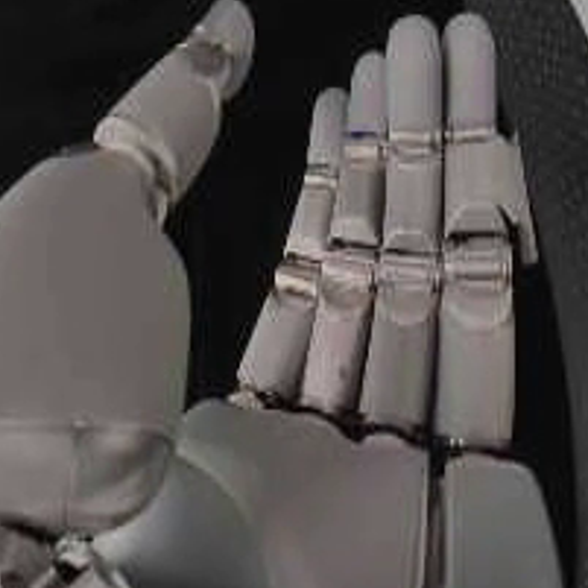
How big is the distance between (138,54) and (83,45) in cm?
15.2

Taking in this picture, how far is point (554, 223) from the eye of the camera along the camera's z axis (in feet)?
0.858

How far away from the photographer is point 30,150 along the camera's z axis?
0.682 m

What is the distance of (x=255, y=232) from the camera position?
60.6cm

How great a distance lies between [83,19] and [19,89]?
0.203 m

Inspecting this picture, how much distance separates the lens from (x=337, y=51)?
26.79 inches

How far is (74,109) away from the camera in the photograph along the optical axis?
2.264 ft

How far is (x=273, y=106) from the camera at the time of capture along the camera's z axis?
665 millimetres

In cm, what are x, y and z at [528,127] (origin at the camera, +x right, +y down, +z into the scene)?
(18.1, -9.0, 26.9)

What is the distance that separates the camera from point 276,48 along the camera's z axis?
2.257 ft

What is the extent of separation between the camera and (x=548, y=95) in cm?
23.2

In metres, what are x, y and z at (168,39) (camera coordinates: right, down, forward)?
(-0.244, -0.401, 0.694)

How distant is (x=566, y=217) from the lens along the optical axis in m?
0.245

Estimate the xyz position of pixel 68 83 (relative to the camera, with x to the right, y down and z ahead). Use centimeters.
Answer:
(-47.3, -34.5, 70.1)
